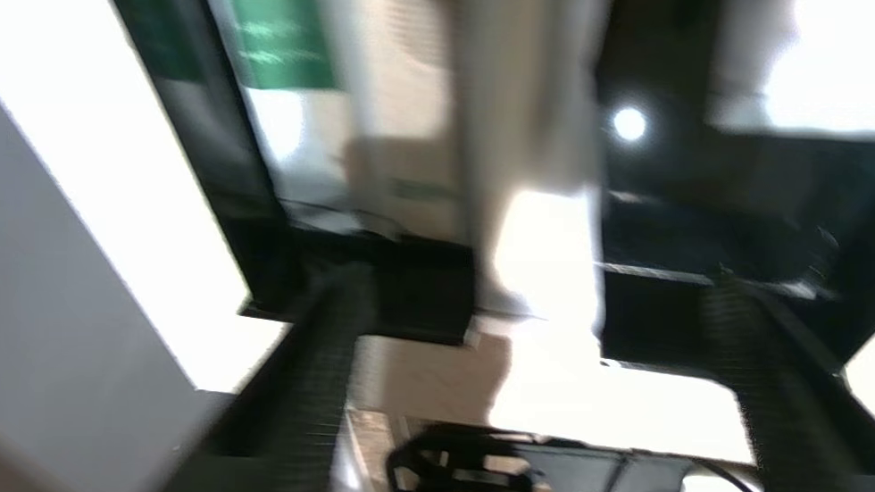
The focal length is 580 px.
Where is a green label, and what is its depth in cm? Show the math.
Location: (287, 62)
Endpoints: (240, 45), (324, 34)
Size in the image = √((324 - 240)² + (45 - 34)²) = 85 px
Physical size ≈ 2.4 cm
Distance from the camera = focal length × physical size / size in the image = 580 × 2.4 / 85 = 16.4 cm
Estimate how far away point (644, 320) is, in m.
0.204
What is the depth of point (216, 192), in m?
0.177
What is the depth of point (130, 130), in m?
0.219
